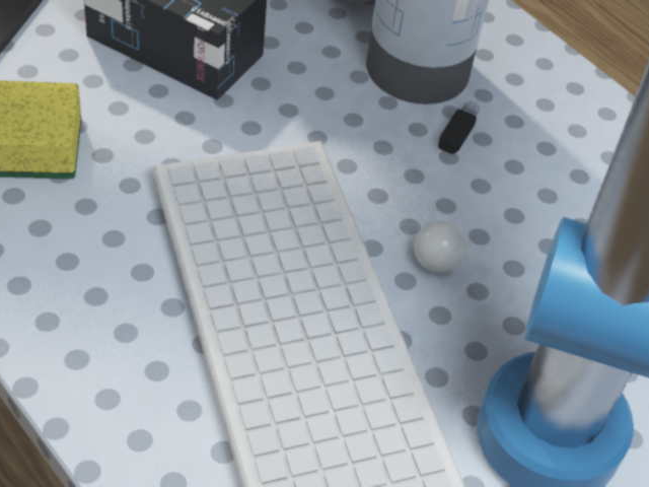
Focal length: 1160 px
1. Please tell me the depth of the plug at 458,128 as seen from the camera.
91.0 cm
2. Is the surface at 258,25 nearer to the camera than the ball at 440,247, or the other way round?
the ball at 440,247
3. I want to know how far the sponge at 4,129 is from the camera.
82.8 cm
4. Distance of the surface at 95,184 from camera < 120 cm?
yes
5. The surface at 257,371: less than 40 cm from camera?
no
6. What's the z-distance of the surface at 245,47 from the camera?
92.2 cm
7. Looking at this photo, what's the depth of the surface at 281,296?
78.3 cm
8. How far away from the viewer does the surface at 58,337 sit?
76.3 cm
